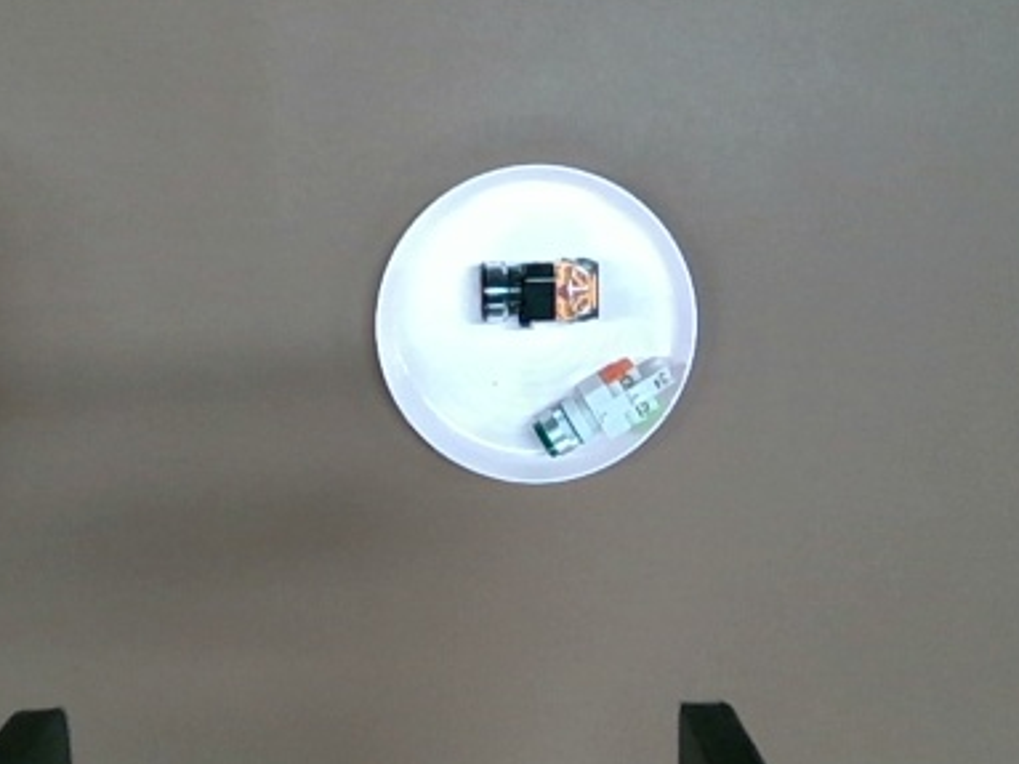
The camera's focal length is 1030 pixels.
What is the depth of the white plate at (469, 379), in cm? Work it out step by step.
True span ≈ 18.5 cm
Edges: (376, 324), (695, 324)
Span in pixels = 695 - 376 = 319 px
Distance = focal length * true span / span in pixels = 1030 * 18.5 / 319 = 59.7 cm
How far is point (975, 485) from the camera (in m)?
0.614
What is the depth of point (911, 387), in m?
0.608
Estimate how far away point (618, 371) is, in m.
0.600
